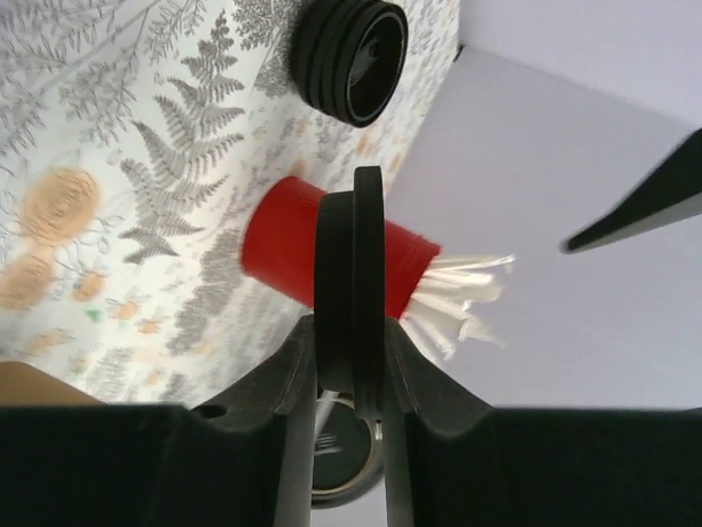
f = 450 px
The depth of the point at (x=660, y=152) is 0.734 m.
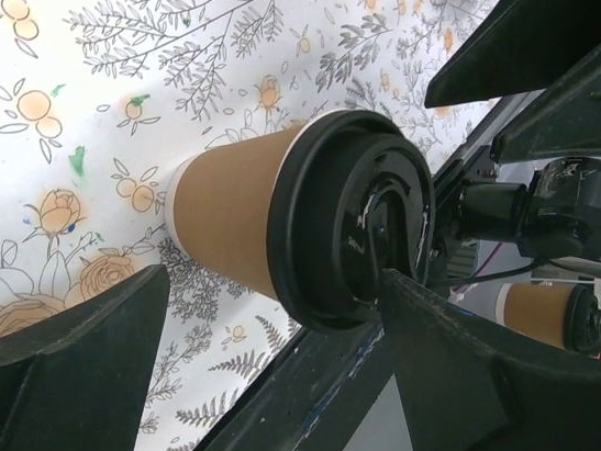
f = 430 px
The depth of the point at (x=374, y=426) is 0.393 m.
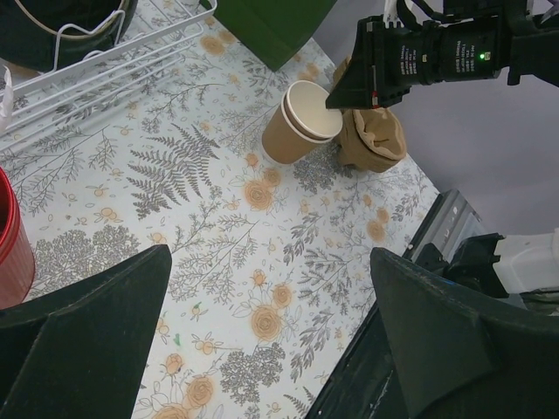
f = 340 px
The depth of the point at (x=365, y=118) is 0.572 m.
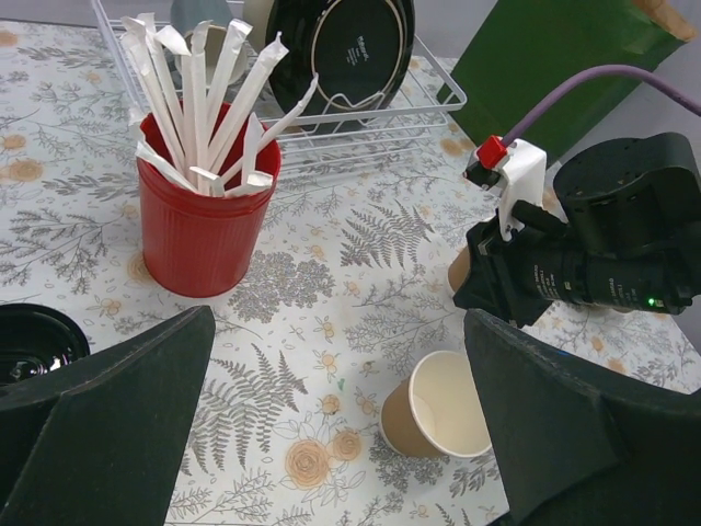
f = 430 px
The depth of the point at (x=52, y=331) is 0.304 m.
